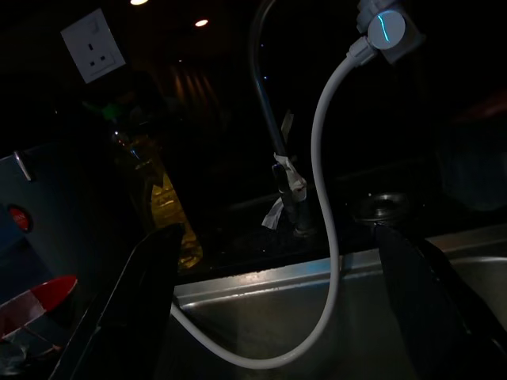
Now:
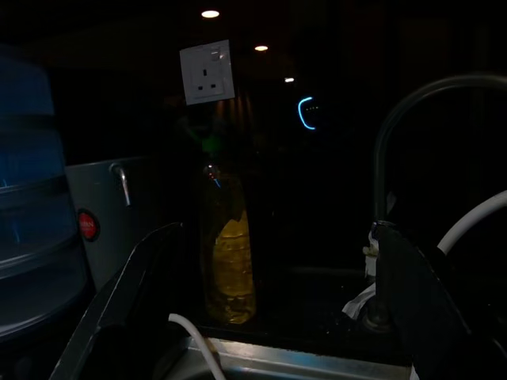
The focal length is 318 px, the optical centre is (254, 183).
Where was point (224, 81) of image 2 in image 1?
[111, 50]
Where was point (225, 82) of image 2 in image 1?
[112, 51]
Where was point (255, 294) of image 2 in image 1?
[198, 239]
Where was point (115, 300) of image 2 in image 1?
on the gripper
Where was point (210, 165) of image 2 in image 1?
[116, 132]
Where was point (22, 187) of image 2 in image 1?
out of view
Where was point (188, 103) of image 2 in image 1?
[86, 81]
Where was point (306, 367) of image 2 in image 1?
[251, 284]
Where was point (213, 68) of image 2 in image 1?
[96, 40]
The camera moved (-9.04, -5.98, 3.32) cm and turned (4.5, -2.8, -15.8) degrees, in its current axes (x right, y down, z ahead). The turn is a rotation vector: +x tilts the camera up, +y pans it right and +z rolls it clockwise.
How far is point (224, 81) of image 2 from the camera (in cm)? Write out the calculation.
Same point in image 1: (111, 50)
Lens distortion: small
Corrected for the turn = (111, 50) rotated by (-4.5, 2.8, 15.8) degrees = (169, 50)
Disparity in x = 169 − 224 = -55 px
Pixels from centre = 169 − 254 = -85 px
Depth = (focal length × move right − pixels from centre × move ahead) ÷ disparity = (318 × (-9.04) − (-85) × 3.32) ÷ (-55) = (-2874.72 − (-282.2)) ÷ (-55) = -2592.52 ÷ (-55) = 47.1 cm
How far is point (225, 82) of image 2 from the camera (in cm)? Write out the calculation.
Same point in image 1: (112, 51)
Lens distortion: small
Corrected for the turn = (112, 51) rotated by (-4.5, 2.8, 15.8) degrees = (170, 52)
Disparity in x = 170 − 225 = -55 px
Pixels from centre = 170 − 254 = -84 px
Depth = (focal length × move right − pixels from centre × move ahead) ÷ disparity = (318 × (-9.04) − (-84) × 3.32) ÷ (-55) = (-2874.72 − (-278.88)) ÷ (-55) = -2595.84 ÷ (-55) = 47.2 cm
